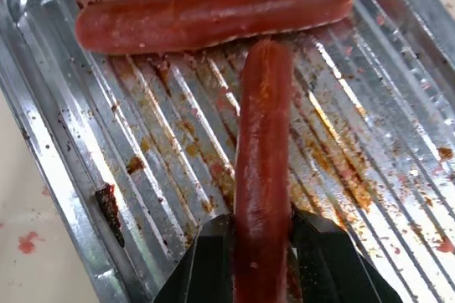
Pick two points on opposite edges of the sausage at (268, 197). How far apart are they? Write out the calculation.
Real size ≈ 1.6 cm
Endpoints: (234, 196), (288, 198)
Apparent size = √((288 - 234)² + (198 - 196)²) = 54 px
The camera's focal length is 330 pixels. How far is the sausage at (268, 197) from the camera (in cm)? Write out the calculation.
Depth = focal length × real size / apparent size = 330 × 1.6 / 54 = 9.8 cm
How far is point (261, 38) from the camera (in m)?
0.12
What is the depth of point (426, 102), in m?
0.12
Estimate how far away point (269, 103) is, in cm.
10.0
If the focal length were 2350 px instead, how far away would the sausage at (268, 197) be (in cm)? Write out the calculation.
Depth = focal length × real size / apparent size = 2350 × 1.6 / 54 = 69.6 cm
